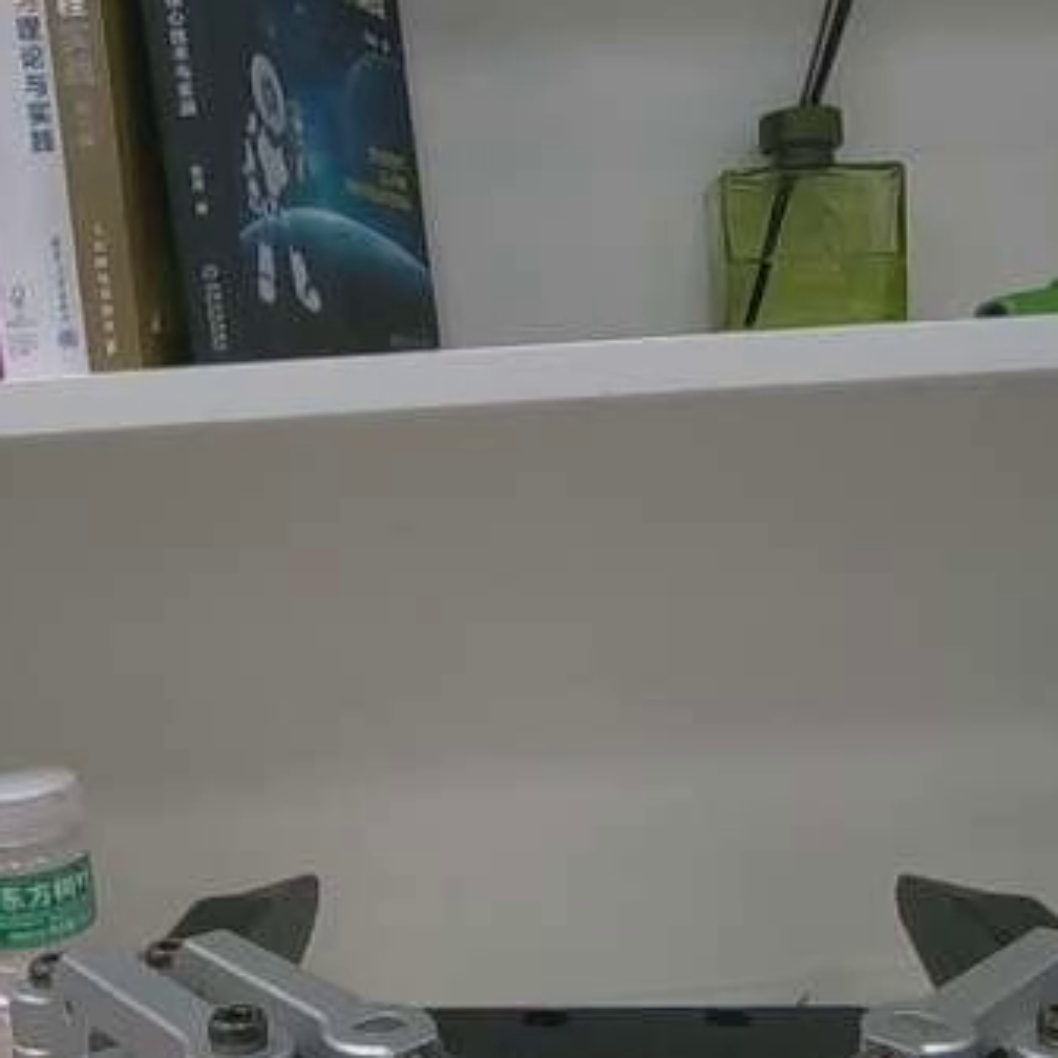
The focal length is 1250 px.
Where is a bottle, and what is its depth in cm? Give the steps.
Location: (810, 228)
Endpoints: (716, 217), (905, 217)
Size in the image = 905 - 716 = 189 px
Physical size ≈ 9.2 cm
Depth = focal length × physical size / size in the image = 1250 × 9.2 / 189 = 60.8 cm
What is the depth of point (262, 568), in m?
0.645
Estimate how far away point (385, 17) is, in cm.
58.3
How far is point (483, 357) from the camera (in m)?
0.388
